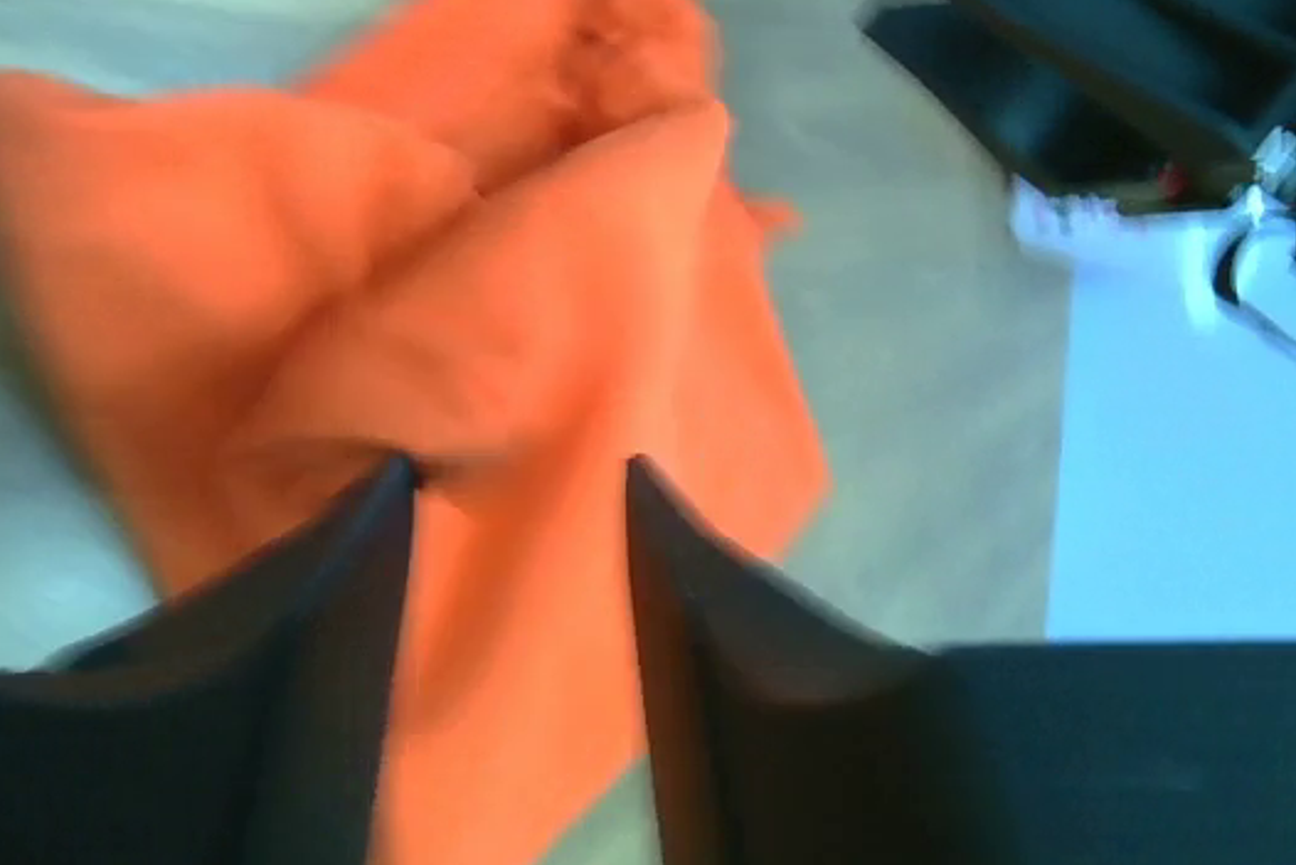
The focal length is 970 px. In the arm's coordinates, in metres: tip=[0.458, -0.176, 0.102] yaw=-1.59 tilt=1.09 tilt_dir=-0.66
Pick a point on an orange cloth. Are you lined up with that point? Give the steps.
Orange cloth: pixel (501, 242)
Where the gripper would land if it went straight down: (363, 445)
Offset right in the image ≈ 0.036 m
Offset up in the image ≈ 0.037 m
Image right, in the arm's axes = (cos(yaw), sin(yaw)) = (cos(-1.59), sin(-1.59)) = (-0.019, -1.000)
Image up, in the arm's axes = (-sin(yaw), cos(yaw)) = (1.000, -0.019)
Move = offset right * image right + offset up * image up = 0.036 * (-0.019, -1.000) + 0.037 * (1.000, -0.019) = (0.036, -0.037) m
Target = tip + move = (0.458, -0.176) + (0.036, -0.037) = (0.494, -0.213) m
Distance to move = sqrt(0.036^2 + (-0.037)^2) = 0.052 m
Lined up (within 0.02 m)? 0.052 >= 0.02, so no
